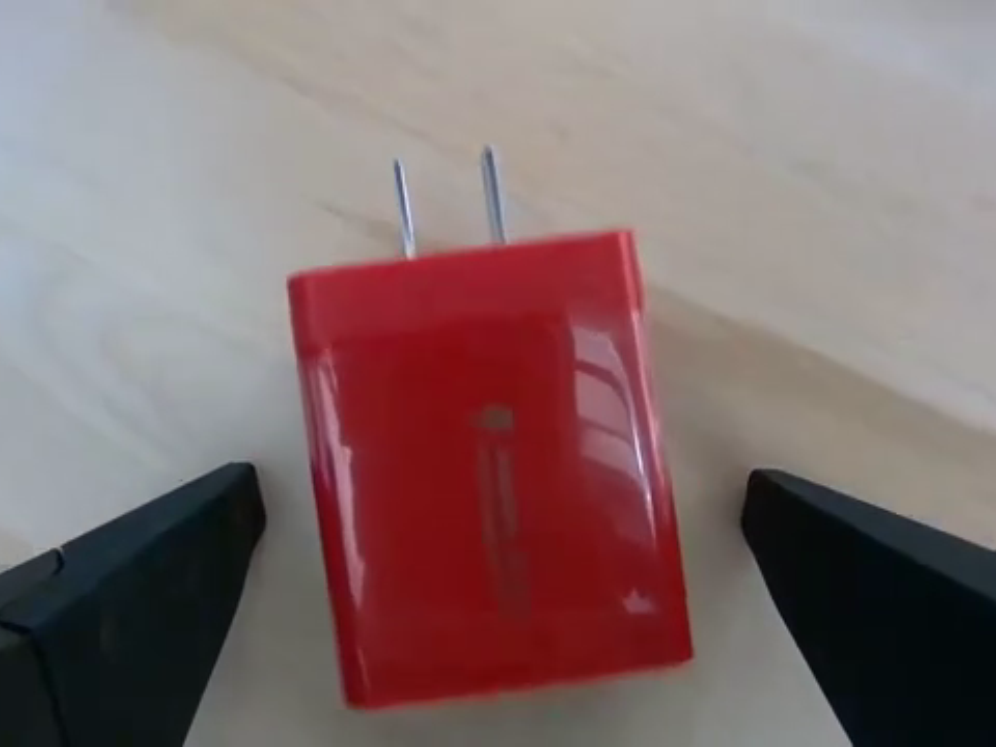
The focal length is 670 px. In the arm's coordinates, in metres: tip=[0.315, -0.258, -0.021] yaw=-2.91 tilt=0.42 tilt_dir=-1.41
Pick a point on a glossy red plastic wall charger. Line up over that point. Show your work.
Glossy red plastic wall charger: at (484, 467)
Spot straight below the gripper: (498, 495)
Gap right in the image ≈ -0.005 m
Gap up in the image ≈ 0.006 m
Image right, in the arm's axes = (cos(yaw), sin(yaw)) = (cos(-2.91), sin(-2.91)) = (-0.973, -0.230)
Image up, in the arm's axes = (-sin(yaw), cos(yaw)) = (0.230, -0.973)
Move = gap right × image right + gap up × image up = -0.005 × (-0.973, -0.230) + 0.006 × (0.230, -0.973) = (0.006, -0.005) m
Goal = tip + move = (0.315, -0.258) + (0.006, -0.005) = (0.321, -0.263) m
Distance to move = √(0.006² + (-0.005)²) = 0.008 m
Lined up before moving (within 0.02 m)? 0.008 < 0.02, so yes
